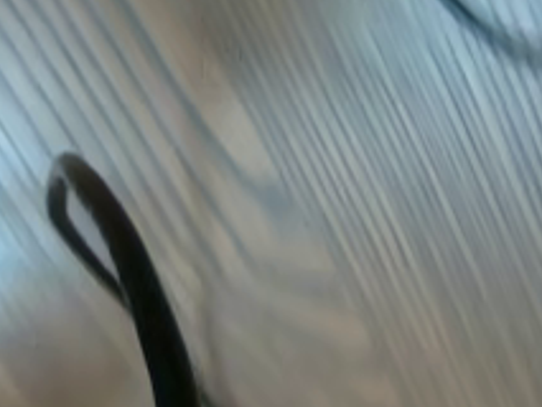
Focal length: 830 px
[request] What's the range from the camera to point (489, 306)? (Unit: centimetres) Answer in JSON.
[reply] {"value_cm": 27.5}
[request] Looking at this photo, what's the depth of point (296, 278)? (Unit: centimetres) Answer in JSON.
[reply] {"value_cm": 27.2}
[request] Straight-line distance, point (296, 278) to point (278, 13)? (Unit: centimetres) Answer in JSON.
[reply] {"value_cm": 8.5}
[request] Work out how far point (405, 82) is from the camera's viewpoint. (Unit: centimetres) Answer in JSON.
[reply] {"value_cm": 24.7}
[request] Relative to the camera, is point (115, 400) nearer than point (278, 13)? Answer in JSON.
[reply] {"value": false}
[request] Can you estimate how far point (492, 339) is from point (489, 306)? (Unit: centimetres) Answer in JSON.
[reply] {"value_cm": 1.3}
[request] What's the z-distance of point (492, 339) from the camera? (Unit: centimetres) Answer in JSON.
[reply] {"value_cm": 28.0}
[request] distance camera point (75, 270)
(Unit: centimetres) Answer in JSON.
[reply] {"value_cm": 27.1}
